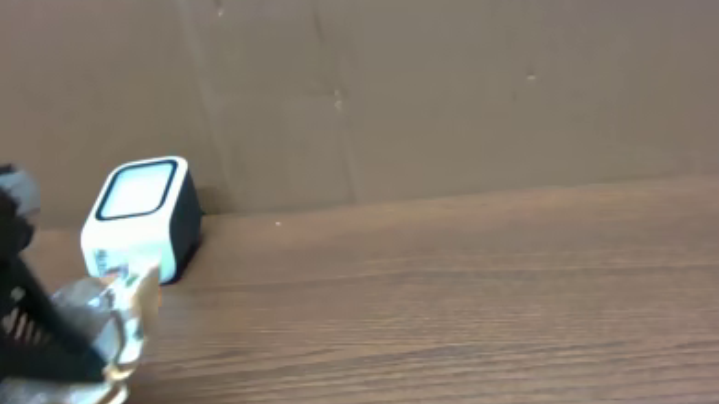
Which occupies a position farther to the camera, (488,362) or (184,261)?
(184,261)

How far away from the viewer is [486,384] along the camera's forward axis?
36.3 centimetres

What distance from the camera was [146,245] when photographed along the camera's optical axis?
545 mm

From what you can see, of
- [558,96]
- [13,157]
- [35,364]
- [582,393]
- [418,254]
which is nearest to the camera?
[35,364]

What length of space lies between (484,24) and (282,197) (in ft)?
0.941

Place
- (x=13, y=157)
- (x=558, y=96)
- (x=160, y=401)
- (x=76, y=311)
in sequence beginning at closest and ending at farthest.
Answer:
(x=76, y=311)
(x=160, y=401)
(x=558, y=96)
(x=13, y=157)

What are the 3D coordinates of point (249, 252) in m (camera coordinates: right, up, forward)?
(-0.110, -0.051, 0.594)

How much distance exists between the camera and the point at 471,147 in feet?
2.013

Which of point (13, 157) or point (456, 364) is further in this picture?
point (13, 157)

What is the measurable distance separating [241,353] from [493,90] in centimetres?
34.2

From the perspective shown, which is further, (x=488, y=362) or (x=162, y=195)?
(x=162, y=195)

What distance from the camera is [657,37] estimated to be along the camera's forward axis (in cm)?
53.5

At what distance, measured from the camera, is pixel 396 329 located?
0.432m

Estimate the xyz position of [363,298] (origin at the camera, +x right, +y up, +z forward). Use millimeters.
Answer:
(3, -78, 477)

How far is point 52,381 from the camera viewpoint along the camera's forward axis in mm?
270

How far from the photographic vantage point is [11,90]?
27.89 inches

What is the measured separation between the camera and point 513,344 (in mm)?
393

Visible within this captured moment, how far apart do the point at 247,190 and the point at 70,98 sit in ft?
0.755

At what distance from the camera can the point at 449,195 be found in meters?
0.638

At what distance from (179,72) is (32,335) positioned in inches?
16.91

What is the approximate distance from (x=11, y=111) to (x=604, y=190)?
68.0cm

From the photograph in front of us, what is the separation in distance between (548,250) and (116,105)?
494 mm

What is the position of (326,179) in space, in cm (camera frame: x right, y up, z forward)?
(-3.6, 2.5, 66.2)
